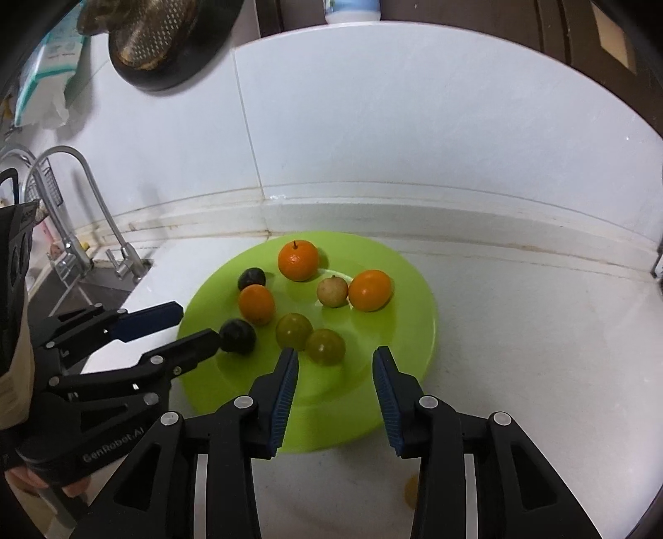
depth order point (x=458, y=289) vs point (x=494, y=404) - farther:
point (x=458, y=289)
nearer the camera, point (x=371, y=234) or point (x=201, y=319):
point (x=201, y=319)
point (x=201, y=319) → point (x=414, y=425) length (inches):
8
